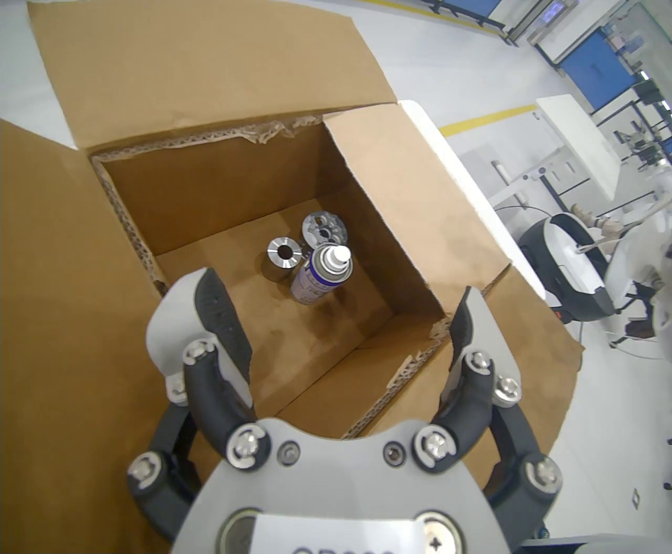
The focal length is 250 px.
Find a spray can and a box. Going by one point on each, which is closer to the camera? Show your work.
Spray can: pixel (327, 268), depth: about 24.4 cm
Box: pixel (216, 121), depth: about 18.6 cm
Depths: 18.6 < 24.4
Closer: box
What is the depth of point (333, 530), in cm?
4.6
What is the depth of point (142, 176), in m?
0.179
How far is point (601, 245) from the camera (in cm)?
164.7
